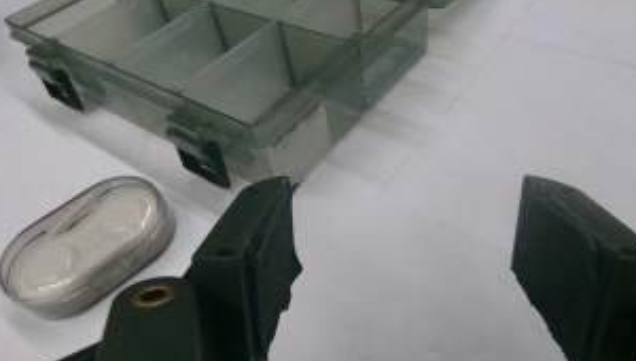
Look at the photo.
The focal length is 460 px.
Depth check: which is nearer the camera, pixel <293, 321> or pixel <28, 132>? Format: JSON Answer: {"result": "pixel <293, 321>"}
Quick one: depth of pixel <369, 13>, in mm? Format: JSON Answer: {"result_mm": 268}
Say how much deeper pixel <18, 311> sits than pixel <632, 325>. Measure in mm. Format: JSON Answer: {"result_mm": 121}
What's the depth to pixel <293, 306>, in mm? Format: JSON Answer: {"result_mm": 167}
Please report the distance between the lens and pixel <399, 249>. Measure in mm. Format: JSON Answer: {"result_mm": 174}
